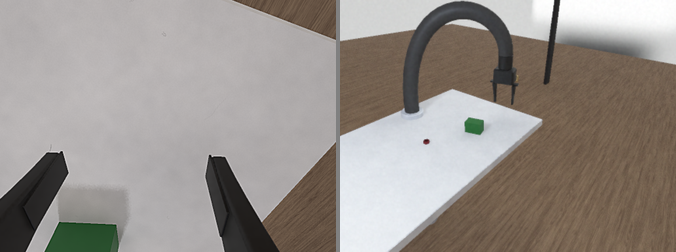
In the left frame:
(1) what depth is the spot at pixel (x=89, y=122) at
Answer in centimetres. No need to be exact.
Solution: About 16 cm.
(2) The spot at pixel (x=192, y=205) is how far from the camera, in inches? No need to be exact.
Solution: About 8 in.
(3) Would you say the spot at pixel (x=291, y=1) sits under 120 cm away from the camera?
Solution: Yes.
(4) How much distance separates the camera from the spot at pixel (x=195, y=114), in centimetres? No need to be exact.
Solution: About 15 cm.
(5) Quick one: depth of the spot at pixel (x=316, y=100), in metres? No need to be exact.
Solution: About 0.15 m.
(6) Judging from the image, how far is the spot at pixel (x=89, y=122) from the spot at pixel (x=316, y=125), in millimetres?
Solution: About 171 mm.
